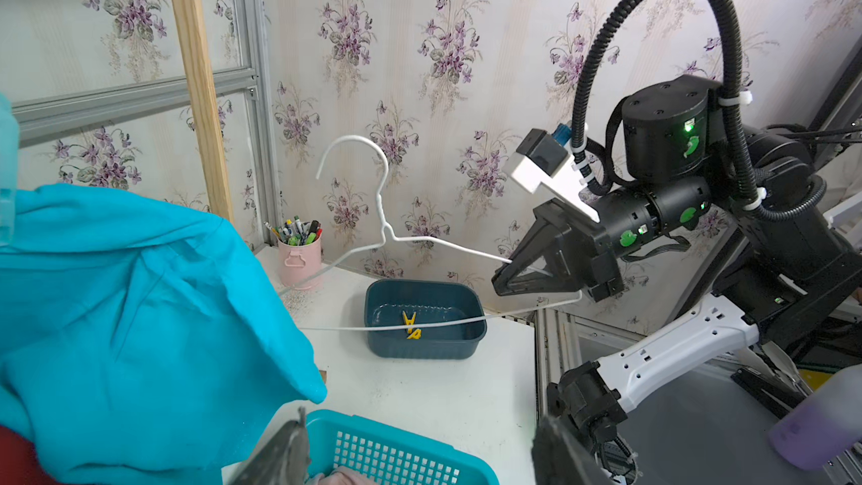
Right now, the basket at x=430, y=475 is 420 mm from the gripper tips.
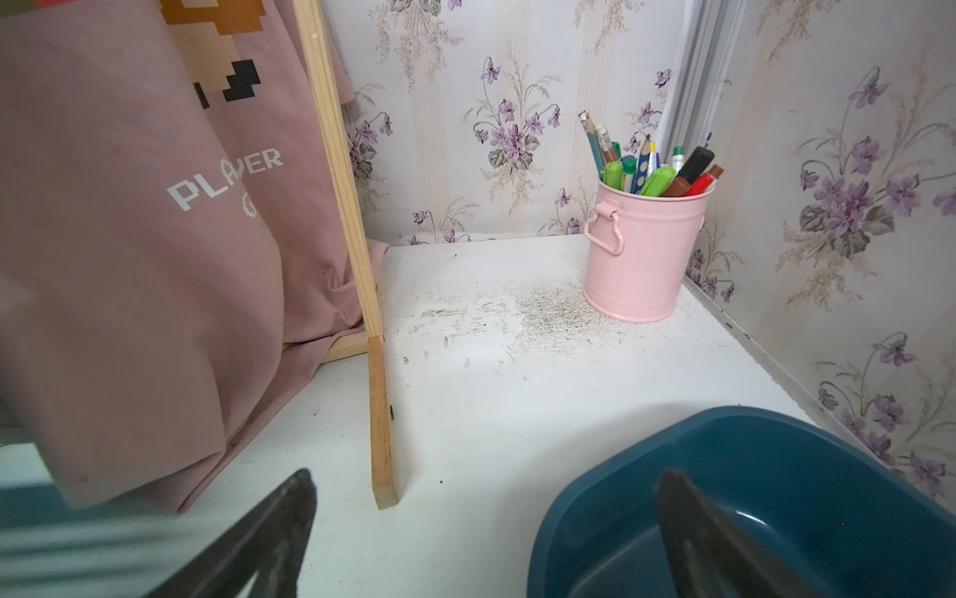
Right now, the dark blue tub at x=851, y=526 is 182 mm from the gripper tips.
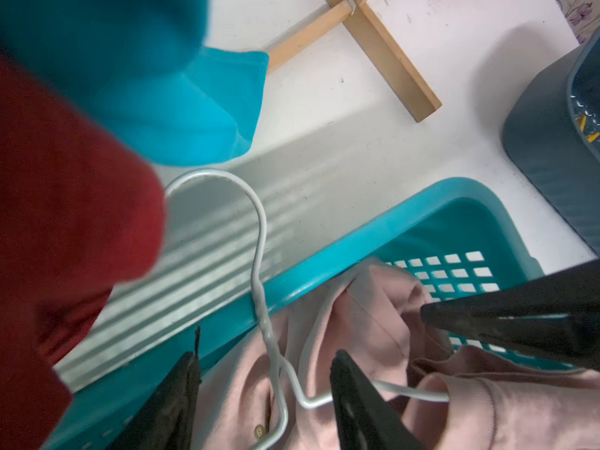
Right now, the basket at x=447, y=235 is 146 mm from the gripper tips.
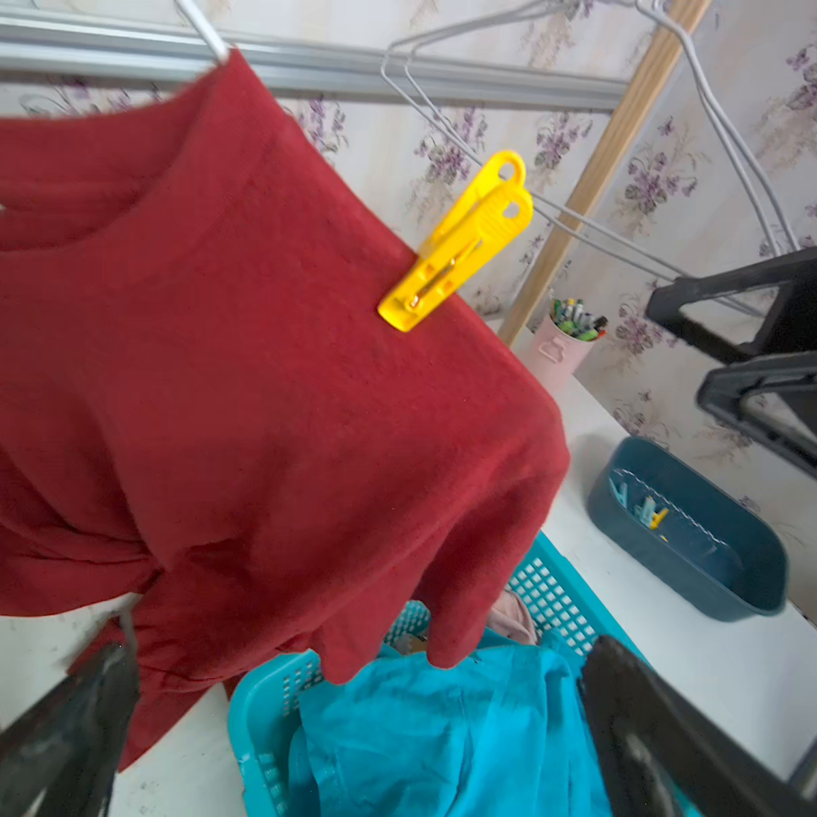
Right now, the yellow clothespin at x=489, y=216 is 103 mm from the gripper tips.
